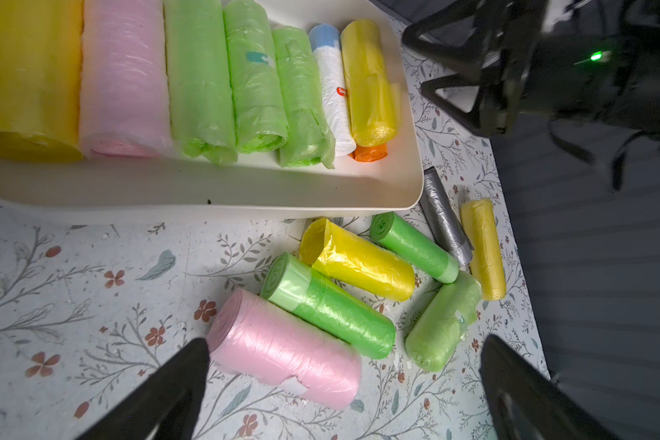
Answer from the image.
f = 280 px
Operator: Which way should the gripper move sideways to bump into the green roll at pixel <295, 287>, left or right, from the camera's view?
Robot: left
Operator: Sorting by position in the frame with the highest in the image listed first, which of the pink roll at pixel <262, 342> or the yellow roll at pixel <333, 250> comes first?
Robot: the yellow roll
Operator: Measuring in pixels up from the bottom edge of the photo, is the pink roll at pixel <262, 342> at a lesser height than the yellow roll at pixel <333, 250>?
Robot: yes
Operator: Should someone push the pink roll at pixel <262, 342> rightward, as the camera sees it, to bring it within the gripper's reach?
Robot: yes
